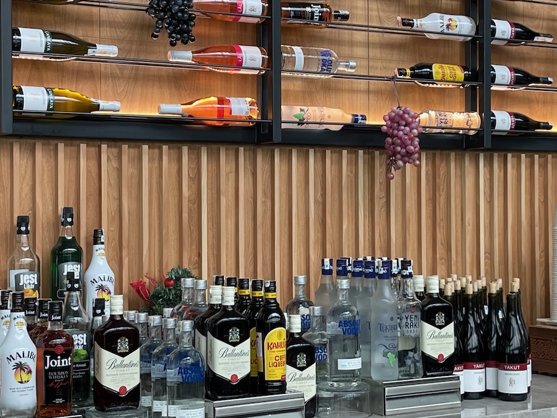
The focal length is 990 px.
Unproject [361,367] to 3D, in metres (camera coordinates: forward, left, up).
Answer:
(3.03, -0.26, -0.49)

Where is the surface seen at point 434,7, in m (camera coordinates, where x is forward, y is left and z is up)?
(3.68, -0.59, 0.75)

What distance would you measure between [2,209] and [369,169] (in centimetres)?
130

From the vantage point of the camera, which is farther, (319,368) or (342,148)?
(342,148)

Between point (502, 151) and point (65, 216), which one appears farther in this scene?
point (502, 151)

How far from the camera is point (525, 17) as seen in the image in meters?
3.84

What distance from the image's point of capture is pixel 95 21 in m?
3.10

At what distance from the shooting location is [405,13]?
3626 millimetres

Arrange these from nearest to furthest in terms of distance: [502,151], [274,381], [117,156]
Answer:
1. [274,381]
2. [117,156]
3. [502,151]

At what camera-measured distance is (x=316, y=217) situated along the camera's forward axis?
136 inches

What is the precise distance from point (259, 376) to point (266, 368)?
0.05 m

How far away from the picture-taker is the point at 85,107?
2922mm

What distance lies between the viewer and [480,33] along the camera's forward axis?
3.59 m

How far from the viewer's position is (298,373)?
272 centimetres

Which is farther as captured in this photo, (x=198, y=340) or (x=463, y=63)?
(x=463, y=63)

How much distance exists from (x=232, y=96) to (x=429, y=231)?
92 centimetres

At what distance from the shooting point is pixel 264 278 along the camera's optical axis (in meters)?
3.34

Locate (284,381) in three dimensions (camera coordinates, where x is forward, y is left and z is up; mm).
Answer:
(2660, -15, -465)

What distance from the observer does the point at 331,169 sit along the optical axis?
3.47m

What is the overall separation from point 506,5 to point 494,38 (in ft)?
0.83

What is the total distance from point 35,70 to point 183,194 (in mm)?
596

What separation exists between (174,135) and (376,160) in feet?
2.63

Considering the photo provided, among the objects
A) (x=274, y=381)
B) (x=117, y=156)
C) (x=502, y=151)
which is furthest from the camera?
(x=502, y=151)
